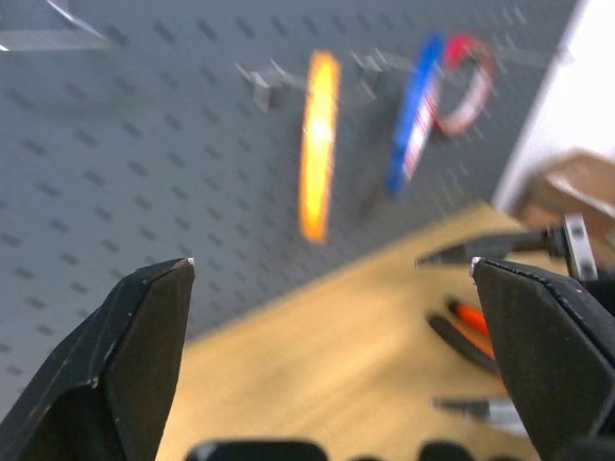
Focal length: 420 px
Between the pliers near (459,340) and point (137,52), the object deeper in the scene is the pliers near (459,340).
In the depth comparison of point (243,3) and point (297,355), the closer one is point (243,3).
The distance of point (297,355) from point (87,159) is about 8.9 inches.
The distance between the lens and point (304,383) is 13.4 inches.
